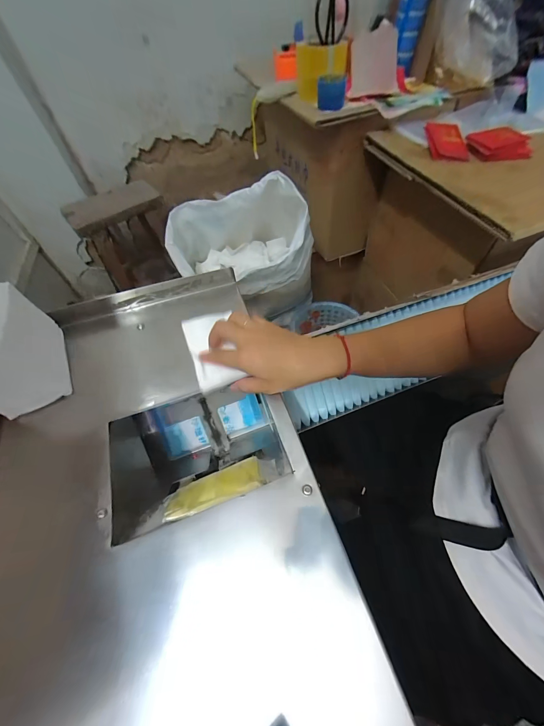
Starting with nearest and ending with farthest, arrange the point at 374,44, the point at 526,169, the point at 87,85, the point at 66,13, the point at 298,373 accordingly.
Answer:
1. the point at 298,373
2. the point at 526,169
3. the point at 374,44
4. the point at 66,13
5. the point at 87,85

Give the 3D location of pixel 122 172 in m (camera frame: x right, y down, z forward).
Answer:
(-0.640, -0.827, 1.274)

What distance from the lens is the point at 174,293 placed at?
42.7cm

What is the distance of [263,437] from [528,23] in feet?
3.891

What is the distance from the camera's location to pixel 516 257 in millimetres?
547

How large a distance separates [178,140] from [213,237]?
0.683m

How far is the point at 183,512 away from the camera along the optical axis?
280 millimetres

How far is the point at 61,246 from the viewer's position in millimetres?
1295

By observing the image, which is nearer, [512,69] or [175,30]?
[512,69]

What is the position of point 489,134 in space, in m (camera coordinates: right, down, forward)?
(0.482, -0.500, 0.576)

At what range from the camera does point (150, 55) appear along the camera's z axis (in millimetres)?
905

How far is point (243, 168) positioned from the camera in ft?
4.867

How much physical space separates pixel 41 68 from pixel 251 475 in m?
1.418

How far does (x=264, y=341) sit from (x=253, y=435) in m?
0.222

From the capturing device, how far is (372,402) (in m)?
0.424

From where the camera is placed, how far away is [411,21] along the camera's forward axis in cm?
64.1

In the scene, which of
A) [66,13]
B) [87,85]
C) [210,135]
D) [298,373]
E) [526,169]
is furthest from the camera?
[210,135]

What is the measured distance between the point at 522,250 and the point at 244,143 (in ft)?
4.167

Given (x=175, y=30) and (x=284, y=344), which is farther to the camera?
(x=175, y=30)

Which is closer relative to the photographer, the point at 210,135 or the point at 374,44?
the point at 374,44

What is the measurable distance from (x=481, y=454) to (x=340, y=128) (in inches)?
29.06

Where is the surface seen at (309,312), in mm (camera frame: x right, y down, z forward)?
(156, -190, 1062)

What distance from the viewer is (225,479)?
0.313 meters
